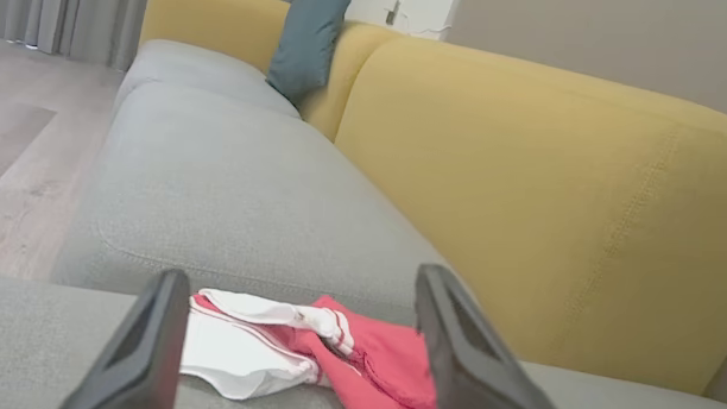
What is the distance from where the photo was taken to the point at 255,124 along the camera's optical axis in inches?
53.58

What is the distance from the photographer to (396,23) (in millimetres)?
2377

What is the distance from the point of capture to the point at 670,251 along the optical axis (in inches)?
29.51

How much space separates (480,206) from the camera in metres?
0.977

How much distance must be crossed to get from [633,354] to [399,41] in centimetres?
105.7

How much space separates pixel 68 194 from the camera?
148.9 cm

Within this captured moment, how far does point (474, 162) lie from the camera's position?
102.8 centimetres

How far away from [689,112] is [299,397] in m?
0.646

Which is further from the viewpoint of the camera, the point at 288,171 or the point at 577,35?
the point at 577,35

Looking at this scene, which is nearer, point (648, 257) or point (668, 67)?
point (648, 257)

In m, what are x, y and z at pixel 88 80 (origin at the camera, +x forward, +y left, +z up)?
(2.903, 1.426, 0.649)

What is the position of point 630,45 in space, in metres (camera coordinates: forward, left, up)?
(1.229, -0.527, 0.315)

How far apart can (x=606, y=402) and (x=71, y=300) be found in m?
0.494

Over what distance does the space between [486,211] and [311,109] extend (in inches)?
43.98

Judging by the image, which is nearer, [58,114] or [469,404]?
[469,404]

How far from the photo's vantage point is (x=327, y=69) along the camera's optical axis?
1.880 meters

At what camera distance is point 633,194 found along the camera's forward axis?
0.737 metres

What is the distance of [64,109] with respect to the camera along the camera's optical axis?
2263 mm

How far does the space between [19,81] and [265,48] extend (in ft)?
3.643

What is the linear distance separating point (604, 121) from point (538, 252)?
0.631ft

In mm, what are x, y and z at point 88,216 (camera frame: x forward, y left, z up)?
(677, 336, -15)

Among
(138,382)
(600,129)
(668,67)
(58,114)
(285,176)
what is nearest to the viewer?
(138,382)

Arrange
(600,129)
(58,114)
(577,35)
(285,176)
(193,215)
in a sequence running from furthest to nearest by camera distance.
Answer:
(58,114) → (577,35) → (285,176) → (600,129) → (193,215)
